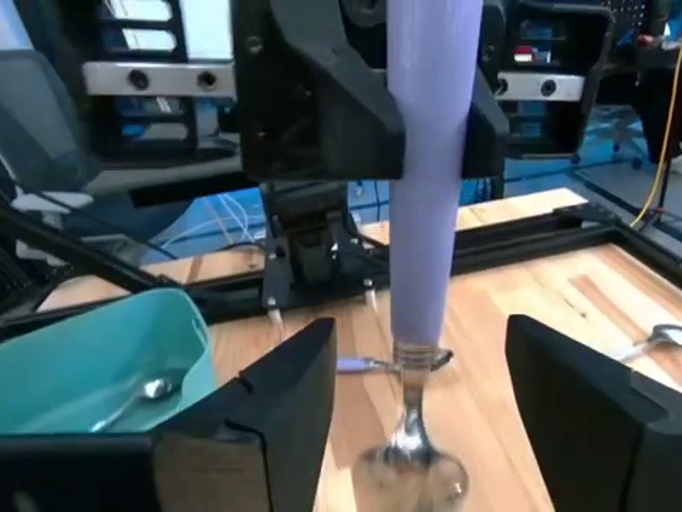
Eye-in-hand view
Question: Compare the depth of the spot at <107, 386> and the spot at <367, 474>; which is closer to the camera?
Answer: The spot at <367, 474>

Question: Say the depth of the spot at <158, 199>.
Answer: Roughly 885 mm

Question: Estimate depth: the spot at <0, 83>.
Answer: Roughly 1947 mm

